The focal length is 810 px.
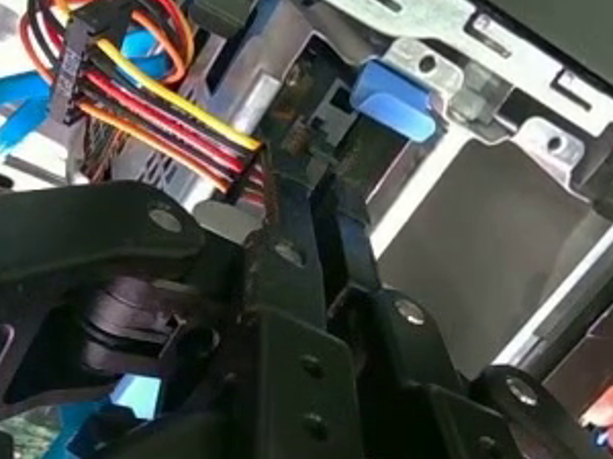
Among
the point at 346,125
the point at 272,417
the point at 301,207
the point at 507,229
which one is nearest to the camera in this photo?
the point at 272,417

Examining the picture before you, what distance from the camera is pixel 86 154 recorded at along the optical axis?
0.820ft

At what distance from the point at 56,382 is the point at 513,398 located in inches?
2.68

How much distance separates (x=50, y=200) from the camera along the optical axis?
102 millimetres

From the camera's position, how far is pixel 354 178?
17.5 centimetres

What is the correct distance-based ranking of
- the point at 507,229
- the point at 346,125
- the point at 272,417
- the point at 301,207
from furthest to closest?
the point at 507,229
the point at 346,125
the point at 301,207
the point at 272,417

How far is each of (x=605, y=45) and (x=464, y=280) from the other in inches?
3.99

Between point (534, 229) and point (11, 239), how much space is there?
0.15 meters

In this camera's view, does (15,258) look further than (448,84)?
No

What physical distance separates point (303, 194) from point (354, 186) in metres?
0.02

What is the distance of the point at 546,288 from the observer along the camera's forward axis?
0.19 meters

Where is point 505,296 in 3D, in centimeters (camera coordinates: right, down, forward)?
(5.1, 1.7, 21.1)

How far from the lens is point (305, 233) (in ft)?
0.45

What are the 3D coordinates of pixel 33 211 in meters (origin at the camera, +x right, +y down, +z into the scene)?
(-0.034, -0.002, 0.099)

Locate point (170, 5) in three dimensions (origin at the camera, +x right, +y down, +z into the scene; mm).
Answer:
(-34, -57, 204)

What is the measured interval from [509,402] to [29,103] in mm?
174

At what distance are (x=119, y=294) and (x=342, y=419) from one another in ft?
0.12

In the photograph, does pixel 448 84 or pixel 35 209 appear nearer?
pixel 35 209

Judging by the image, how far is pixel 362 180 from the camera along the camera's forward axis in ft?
0.58

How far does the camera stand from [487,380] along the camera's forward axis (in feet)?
0.42

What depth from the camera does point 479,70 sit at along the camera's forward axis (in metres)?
0.16

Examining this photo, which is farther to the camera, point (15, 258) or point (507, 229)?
point (507, 229)

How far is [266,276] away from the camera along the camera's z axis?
116 millimetres
